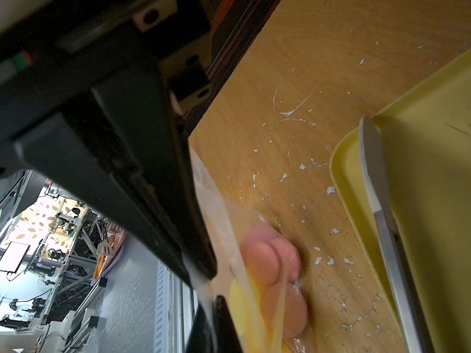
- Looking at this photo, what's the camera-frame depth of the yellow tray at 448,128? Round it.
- That's 16 cm.
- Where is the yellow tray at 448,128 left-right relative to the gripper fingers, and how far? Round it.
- From here, 17 cm to the right.
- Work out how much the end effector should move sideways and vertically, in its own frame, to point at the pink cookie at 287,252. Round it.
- Move 8 cm to the right and 6 cm down.
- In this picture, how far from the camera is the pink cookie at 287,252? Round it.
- That's 21 cm.
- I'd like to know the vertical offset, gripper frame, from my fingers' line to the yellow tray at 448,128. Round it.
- 5 cm up in the tool frame.
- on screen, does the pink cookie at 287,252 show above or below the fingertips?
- The pink cookie at 287,252 appears above the fingertips in the image.
